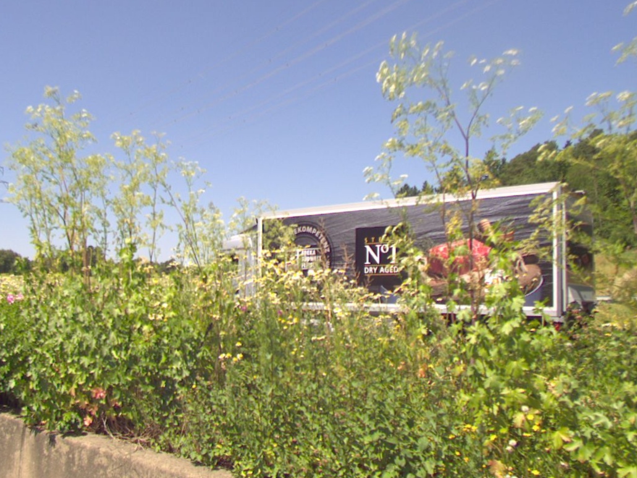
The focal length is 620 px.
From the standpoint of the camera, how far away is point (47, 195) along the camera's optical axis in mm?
3478

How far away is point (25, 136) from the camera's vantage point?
10.5 ft

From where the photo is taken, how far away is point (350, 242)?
2.90 metres

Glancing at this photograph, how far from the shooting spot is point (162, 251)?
10.8ft

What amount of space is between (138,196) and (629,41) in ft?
7.94

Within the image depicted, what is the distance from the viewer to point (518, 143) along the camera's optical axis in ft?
8.72

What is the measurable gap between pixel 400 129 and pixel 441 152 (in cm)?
28

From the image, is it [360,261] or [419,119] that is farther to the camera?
[360,261]

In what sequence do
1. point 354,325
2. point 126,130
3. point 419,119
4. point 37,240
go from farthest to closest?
point 126,130, point 37,240, point 354,325, point 419,119

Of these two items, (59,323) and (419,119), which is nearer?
(419,119)

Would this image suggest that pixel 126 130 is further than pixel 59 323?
Yes

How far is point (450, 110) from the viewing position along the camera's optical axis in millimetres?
2492

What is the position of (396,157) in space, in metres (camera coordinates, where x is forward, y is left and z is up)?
(2.79, -0.33, 0.34)

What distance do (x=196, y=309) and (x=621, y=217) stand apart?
181 centimetres

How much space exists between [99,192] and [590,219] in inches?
96.6

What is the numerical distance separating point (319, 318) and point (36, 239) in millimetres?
2046

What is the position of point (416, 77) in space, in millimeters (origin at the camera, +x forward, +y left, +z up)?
(2651, -387, 638)

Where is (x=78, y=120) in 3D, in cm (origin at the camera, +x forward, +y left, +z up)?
(340, 137, 66)

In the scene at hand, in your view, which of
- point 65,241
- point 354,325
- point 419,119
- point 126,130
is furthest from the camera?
point 65,241

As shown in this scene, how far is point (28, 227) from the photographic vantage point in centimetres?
321

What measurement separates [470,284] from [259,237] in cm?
232

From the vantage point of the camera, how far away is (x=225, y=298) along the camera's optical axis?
9.21 feet

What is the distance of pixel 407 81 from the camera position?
2752 millimetres
